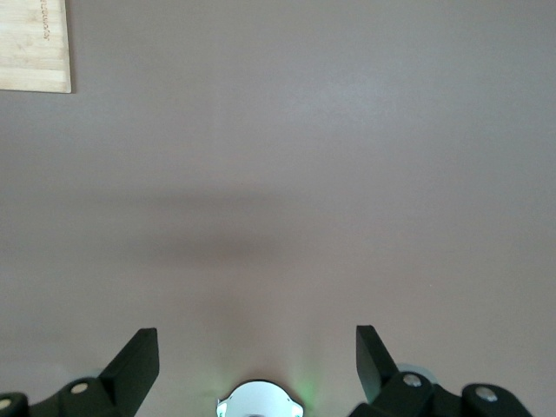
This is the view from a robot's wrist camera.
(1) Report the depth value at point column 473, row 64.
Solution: 57.8 cm
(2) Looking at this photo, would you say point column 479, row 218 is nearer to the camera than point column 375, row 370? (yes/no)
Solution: no
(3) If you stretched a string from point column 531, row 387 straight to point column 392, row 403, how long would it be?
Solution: 84.1 cm
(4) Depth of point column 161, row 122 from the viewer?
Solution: 61.7 cm
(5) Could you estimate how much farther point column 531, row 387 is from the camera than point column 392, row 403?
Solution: 60.4 cm
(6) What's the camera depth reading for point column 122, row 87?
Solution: 60.7 cm
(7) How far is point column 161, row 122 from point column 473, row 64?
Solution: 56.4 cm
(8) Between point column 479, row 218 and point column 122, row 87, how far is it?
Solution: 70.8 cm
